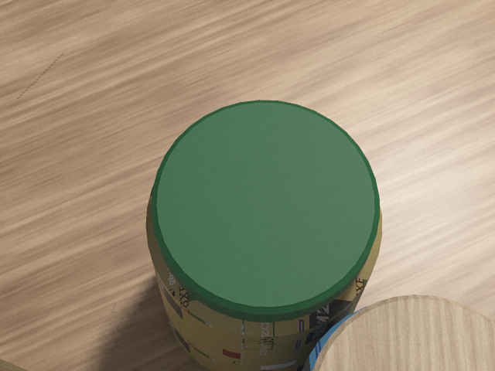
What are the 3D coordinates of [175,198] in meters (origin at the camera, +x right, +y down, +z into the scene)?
(-0.024, 0.004, 0.326)

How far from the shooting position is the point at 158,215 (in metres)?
0.324

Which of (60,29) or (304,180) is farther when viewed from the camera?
(60,29)

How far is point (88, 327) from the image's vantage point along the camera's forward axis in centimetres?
42.8

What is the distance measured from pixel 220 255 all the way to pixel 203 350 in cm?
7.7

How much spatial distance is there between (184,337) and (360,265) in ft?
0.326

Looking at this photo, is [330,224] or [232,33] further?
[232,33]

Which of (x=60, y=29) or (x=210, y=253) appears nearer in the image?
(x=210, y=253)

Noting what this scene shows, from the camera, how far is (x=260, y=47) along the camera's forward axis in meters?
0.480

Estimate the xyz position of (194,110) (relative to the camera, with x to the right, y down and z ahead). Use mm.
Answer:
(-25, -36, 467)

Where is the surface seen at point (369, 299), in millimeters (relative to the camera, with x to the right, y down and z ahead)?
(54, 51, 434)

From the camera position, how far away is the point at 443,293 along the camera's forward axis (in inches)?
17.15

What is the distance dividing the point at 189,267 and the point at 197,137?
0.046 m

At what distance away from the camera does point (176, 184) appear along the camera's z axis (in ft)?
1.077

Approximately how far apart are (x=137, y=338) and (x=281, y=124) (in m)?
0.139

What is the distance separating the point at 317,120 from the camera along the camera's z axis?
33.7cm

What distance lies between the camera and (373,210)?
32.6cm

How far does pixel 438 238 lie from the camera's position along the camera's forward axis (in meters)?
0.445

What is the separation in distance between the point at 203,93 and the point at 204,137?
138 mm

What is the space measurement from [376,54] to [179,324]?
0.180 meters

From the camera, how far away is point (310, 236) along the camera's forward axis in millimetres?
322
